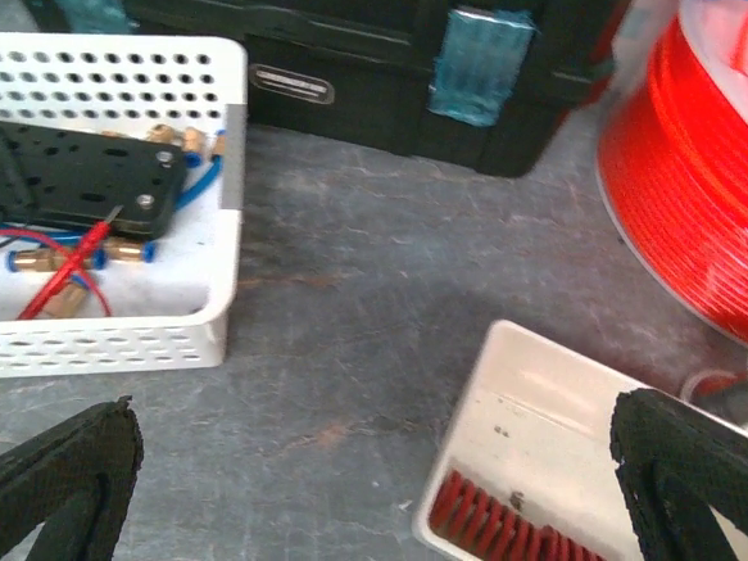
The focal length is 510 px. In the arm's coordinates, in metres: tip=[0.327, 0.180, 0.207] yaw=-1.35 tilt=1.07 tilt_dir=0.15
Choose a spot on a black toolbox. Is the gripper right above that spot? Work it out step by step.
Black toolbox: pixel (339, 25)
Where the gripper would land: (312, 535)
Offset right in the image ≈ -0.001 m
Offset up in the image ≈ 0.262 m
Image right, in the arm's axes = (cos(yaw), sin(yaw)) = (cos(-1.35), sin(-1.35)) = (0.219, -0.976)
Image up, in the arm's axes = (-sin(yaw), cos(yaw)) = (0.976, 0.219)
Move = offset right × image right + offset up × image up = -0.001 × (0.219, -0.976) + 0.262 × (0.976, 0.219) = (0.255, 0.058) m
Target = tip + move = (0.327, 0.180) + (0.255, 0.058) = (0.582, 0.238) m
Length of the move = √(0.255² + 0.058²) = 0.262 m
Lined up (within 0.02 m)? 0.262 ≥ 0.02, so no
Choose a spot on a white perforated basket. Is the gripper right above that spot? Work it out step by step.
White perforated basket: pixel (91, 82)
Where the gripper would land: (312, 535)
Offset right in the image ≈ -0.168 m
Offset up in the image ≈ 0.268 m
Image right, in the arm's axes = (cos(yaw), sin(yaw)) = (cos(-1.35), sin(-1.35)) = (0.219, -0.976)
Image up, in the arm's axes = (-sin(yaw), cos(yaw)) = (0.976, 0.219)
Move = offset right × image right + offset up × image up = -0.168 × (0.219, -0.976) + 0.268 × (0.976, 0.219) = (0.225, 0.223) m
Target = tip + move = (0.327, 0.180) + (0.225, 0.223) = (0.552, 0.403) m
Length of the move = √(0.225² + 0.223²) = 0.317 m
Lined up (within 0.02 m)? 0.317 ≥ 0.02, so no
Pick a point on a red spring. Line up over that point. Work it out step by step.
Red spring: pixel (467, 516)
Where the gripper would land: (312, 535)
Offset right in the image ≈ 0.075 m
Offset up in the image ≈ 0.006 m
Image right, in the arm's axes = (cos(yaw), sin(yaw)) = (cos(-1.35), sin(-1.35)) = (0.219, -0.976)
Image up, in the arm's axes = (-sin(yaw), cos(yaw)) = (0.976, 0.219)
Move = offset right × image right + offset up × image up = 0.075 × (0.219, -0.976) + 0.006 × (0.976, 0.219) = (0.022, -0.072) m
Target = tip + move = (0.327, 0.180) + (0.022, -0.072) = (0.349, 0.108) m
Length of the move = √(0.022² + (-0.072)²) = 0.075 m
Lined up already (within 0.02 m)? 0.075 ≥ 0.02, so no
